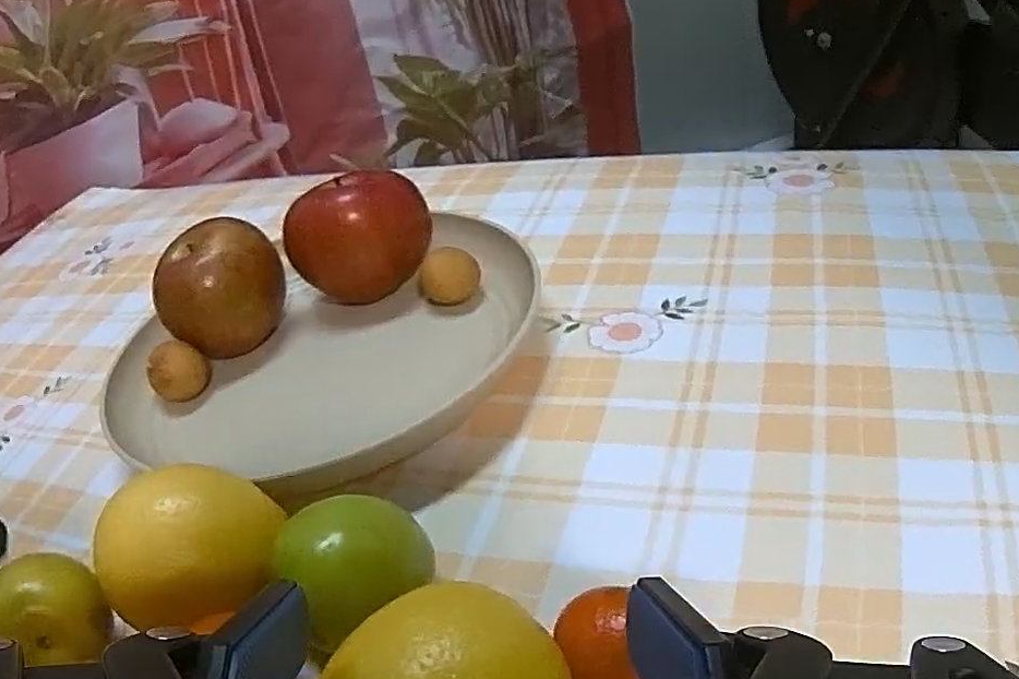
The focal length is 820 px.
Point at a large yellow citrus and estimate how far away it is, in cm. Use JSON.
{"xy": [184, 538], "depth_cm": 22.5}
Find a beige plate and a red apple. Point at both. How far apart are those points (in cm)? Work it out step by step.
Beige plate: pixel (348, 391), depth ≈ 33.6 cm
Red apple: pixel (360, 228), depth ≈ 35.6 cm
Difference in the image plane ≈ 7.3 cm
Depth difference = 35.6 − 33.6 = 2.0 cm
Distance = √(difference in the image plane² + depth difference²) = √(7.3² + 2.0²) = 7.6 cm
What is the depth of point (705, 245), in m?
0.374
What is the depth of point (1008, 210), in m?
0.342
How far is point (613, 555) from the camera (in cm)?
24.3
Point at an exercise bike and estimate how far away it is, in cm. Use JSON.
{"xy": [899, 36], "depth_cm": 104.5}
